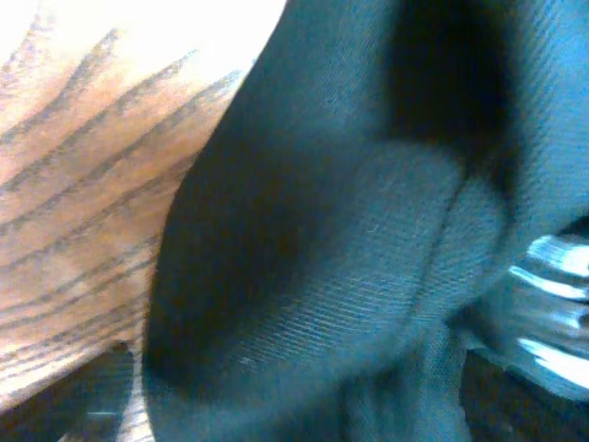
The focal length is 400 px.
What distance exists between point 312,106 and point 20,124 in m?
0.07

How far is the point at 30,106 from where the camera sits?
3.40 inches

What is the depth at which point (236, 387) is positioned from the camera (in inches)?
4.48

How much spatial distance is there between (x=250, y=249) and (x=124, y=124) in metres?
0.04

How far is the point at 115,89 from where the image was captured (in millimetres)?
88

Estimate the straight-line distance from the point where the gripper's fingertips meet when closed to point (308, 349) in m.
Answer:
0.02

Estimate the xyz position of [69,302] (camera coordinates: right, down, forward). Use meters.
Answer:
(-0.056, 0.020, 0.099)

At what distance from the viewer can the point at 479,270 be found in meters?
0.11

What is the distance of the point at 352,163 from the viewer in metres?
0.10

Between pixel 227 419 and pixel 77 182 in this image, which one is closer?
pixel 77 182

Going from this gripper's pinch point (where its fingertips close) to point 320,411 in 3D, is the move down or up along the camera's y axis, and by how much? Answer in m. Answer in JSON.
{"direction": "down", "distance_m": 0.027}

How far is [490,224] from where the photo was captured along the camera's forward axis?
109 mm

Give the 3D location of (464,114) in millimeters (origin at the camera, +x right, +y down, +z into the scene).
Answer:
(45, -28, 103)

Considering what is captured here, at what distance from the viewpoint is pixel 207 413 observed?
115mm

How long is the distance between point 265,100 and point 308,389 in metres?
0.09

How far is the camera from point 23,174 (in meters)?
0.09

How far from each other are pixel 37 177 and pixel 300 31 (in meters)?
0.07

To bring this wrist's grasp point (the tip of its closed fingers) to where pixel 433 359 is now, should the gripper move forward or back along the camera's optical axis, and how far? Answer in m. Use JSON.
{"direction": "forward", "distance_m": 0.032}

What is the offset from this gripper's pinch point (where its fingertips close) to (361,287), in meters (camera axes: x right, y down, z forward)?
(0.018, -0.016, 0.011)

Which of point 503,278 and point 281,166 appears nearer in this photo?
point 281,166

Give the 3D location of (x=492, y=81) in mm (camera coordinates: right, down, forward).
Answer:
(50, -35, 100)

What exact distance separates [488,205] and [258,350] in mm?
74

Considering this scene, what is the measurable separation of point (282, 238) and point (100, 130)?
49 mm

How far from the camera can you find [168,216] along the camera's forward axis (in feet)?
0.32
